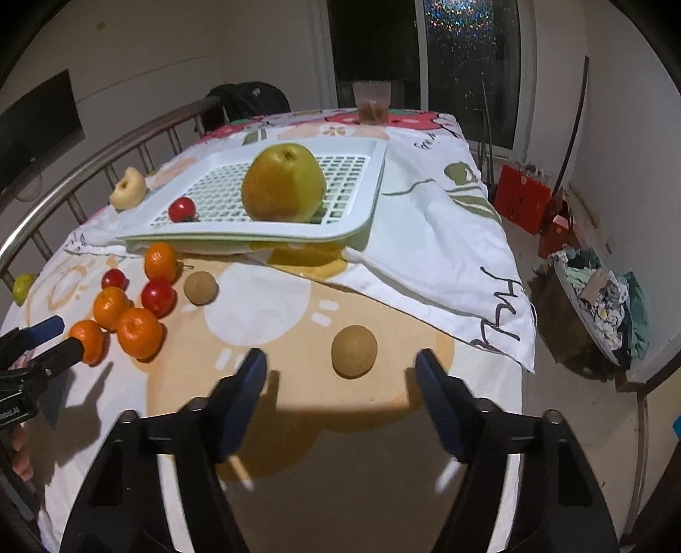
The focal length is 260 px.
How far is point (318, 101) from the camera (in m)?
1.726
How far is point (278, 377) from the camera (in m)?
0.144
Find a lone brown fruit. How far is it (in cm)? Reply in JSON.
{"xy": [354, 351], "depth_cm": 13.0}
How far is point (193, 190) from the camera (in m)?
0.335
